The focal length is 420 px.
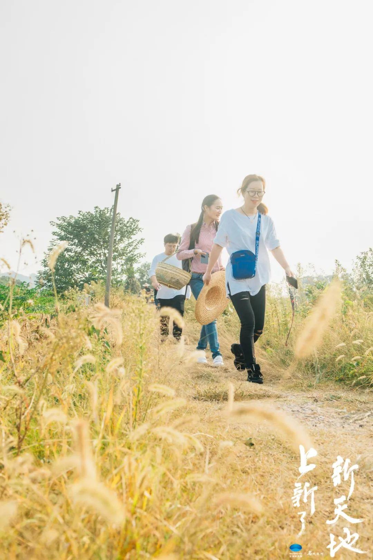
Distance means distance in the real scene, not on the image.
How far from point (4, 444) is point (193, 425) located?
1008 millimetres

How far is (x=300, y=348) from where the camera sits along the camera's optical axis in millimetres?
3410

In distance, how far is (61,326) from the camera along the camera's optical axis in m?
1.74

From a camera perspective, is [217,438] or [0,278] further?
[0,278]

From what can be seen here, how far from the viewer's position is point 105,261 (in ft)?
116

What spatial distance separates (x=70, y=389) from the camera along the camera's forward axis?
212 cm

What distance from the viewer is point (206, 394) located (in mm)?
3330

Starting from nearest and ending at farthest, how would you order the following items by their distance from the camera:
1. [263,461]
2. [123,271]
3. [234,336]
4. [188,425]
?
1. [188,425]
2. [263,461]
3. [234,336]
4. [123,271]

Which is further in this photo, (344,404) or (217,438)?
(344,404)

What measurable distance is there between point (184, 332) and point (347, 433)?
16.2 ft

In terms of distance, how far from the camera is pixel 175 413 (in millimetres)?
2445

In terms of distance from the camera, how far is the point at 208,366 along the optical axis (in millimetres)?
4754

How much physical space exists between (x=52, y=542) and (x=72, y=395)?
130cm

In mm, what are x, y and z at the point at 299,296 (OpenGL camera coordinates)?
(1744, -262, -6480)

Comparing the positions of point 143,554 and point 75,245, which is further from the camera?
point 75,245

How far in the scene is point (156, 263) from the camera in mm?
6324

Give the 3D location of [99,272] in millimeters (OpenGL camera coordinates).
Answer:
(-6945, 578, -33375)

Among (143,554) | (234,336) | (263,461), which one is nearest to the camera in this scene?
(143,554)

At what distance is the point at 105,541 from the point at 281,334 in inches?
183

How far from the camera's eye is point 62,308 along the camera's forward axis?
468 centimetres

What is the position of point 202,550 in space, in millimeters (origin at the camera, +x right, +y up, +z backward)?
(44, -736, -1139)

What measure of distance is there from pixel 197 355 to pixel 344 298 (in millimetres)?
4473

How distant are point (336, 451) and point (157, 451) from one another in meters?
1.30
